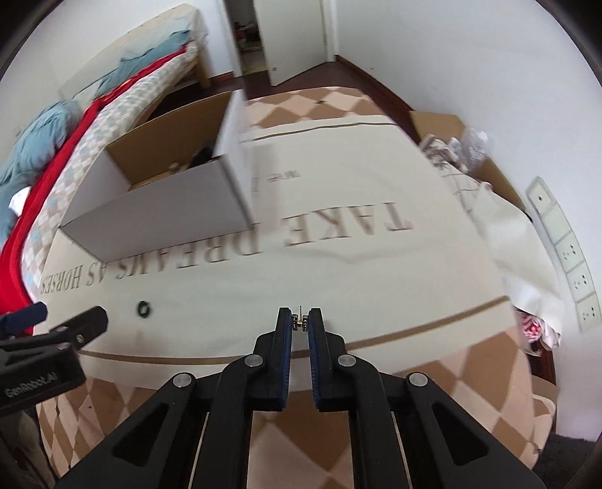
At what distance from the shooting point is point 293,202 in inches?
7.27

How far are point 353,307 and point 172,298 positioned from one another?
0.428ft

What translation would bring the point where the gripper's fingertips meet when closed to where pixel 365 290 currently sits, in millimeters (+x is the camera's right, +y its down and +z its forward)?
(42, -14, 15)

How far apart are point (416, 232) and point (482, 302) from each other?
2.95 inches

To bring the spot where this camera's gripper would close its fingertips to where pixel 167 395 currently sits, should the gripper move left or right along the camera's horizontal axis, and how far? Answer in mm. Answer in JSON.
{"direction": "left", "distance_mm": 41}

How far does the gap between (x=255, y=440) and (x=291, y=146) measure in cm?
25.4

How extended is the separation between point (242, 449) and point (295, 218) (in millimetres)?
157

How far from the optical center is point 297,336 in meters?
0.134

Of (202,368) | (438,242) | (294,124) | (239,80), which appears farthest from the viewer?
(239,80)

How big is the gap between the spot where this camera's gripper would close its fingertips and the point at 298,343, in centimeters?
1.6

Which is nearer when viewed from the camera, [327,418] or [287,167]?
[327,418]

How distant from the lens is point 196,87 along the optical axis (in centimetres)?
157.6

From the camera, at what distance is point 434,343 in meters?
0.121

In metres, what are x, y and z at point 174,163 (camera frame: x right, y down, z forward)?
(-0.145, -0.108, 0.227)

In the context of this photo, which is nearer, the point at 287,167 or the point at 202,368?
the point at 202,368

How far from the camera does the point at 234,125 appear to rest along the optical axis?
14.5 cm

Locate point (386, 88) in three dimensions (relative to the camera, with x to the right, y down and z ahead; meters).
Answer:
(0.527, -1.006, 1.055)

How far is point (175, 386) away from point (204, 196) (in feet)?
0.380

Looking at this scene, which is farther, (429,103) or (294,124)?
(429,103)

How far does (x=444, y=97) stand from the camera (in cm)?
64.0

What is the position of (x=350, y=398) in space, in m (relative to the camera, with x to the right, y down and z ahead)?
(0.016, 0.045, 0.062)

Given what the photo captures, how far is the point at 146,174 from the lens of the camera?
22.9cm

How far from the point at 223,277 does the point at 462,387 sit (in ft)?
0.598

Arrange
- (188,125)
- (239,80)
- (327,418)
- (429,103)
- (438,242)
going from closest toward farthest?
(327,418), (438,242), (188,125), (429,103), (239,80)

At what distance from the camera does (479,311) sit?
12.4 cm

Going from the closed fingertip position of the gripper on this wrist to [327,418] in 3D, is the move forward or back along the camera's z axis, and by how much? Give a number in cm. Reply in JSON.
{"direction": "back", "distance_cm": 2.0}

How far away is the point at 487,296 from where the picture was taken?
128mm
